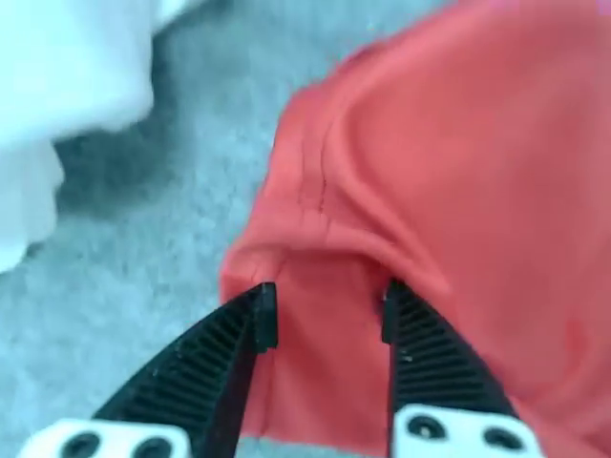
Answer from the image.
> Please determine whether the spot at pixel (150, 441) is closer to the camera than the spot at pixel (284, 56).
Yes.
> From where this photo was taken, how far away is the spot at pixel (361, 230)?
12.7 centimeters.
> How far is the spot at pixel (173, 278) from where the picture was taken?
15.2 centimeters.
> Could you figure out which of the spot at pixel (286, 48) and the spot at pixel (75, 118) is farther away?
The spot at pixel (286, 48).
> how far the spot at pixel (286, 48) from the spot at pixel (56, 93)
6.8 centimeters.
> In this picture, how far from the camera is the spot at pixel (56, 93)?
7.4 centimeters.
